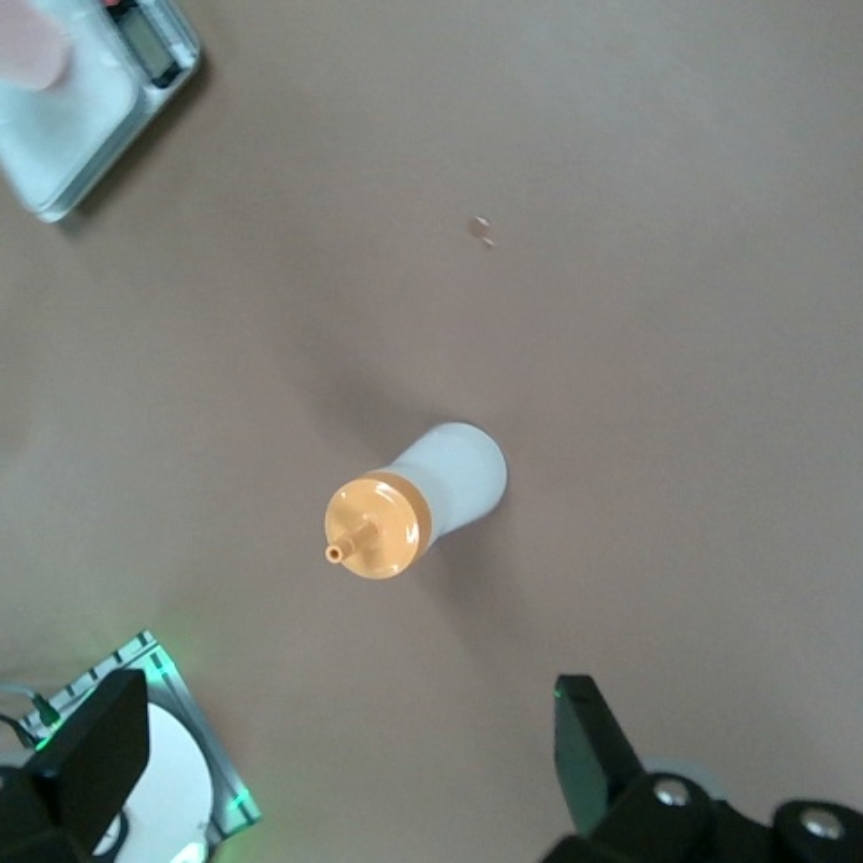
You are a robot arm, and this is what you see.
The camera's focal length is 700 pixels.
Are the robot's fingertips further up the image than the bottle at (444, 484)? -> No
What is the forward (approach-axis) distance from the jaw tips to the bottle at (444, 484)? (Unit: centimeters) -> 23.7 centimeters
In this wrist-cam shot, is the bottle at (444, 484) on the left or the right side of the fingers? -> Right
